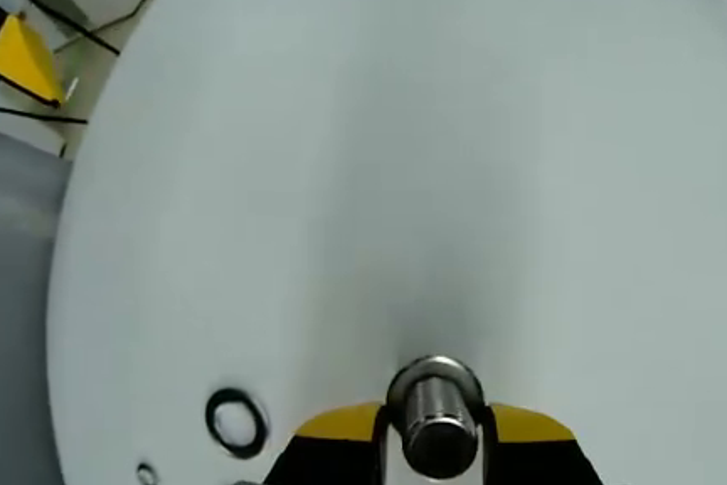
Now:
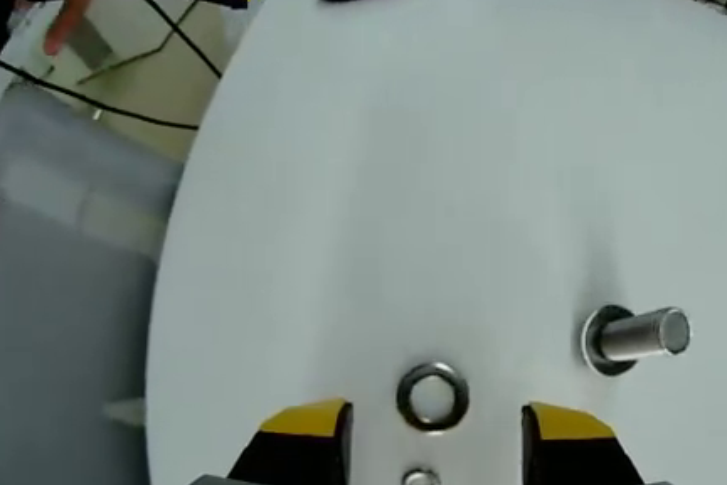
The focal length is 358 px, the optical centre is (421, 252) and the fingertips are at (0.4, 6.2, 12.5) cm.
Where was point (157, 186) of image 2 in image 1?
[51, 185]
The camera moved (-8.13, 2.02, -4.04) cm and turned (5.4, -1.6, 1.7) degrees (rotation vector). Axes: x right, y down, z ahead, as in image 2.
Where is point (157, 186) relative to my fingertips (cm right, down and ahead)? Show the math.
Match in image 1: (51, 185)
Lens distortion: too large to triangulate
Depth ≈ 20.5 cm
Right of the camera ≈ -19.1 cm
Down from the camera ≈ -4.8 cm
Offset = (right, down, depth) - fingertips = (-19.1, -4.8, 20.5) - (0.4, 6.2, 12.5) = (-19.5, -11.0, 8.0) cm
Between the fingers? no
